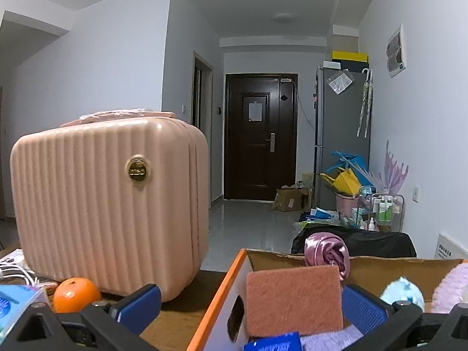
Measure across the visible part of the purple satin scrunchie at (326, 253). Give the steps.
Real size ~ 5.8 cm
Edge pixels: (304, 243), (349, 262)
Apparent size = sqrt((349 - 304)**2 + (262 - 243)**2) = 49 px
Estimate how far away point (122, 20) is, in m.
2.190
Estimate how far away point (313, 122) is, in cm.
433.9
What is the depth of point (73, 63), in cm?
235.7
